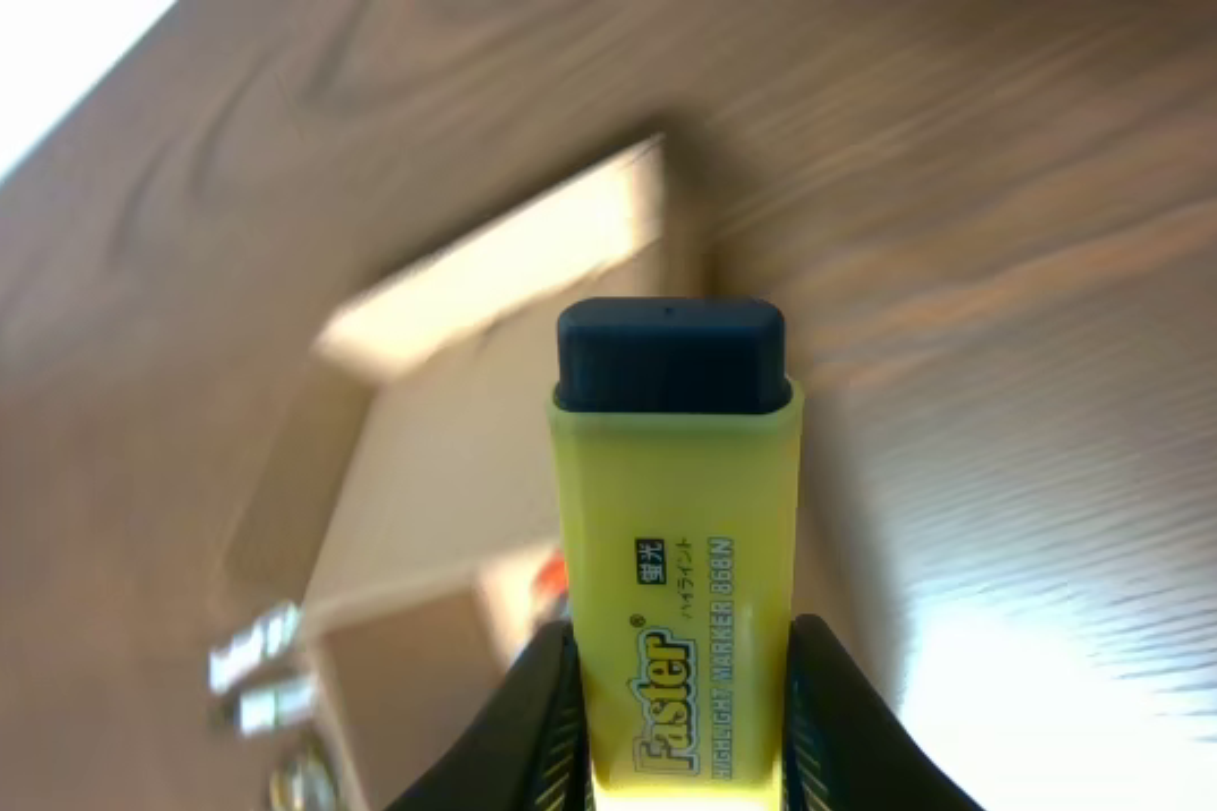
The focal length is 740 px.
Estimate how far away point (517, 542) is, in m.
0.25
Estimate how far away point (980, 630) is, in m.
0.29
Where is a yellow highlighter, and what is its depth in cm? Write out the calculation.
Position in the image: (676, 397)
Edges: (567, 557), (792, 557)
Apparent size = 792 − 567 = 225 px
Physical size ≈ 2.3 cm
Distance = focal length × physical size / apparent size = 740 × 2.3 / 225 = 7.6 cm
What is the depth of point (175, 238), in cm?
44.6
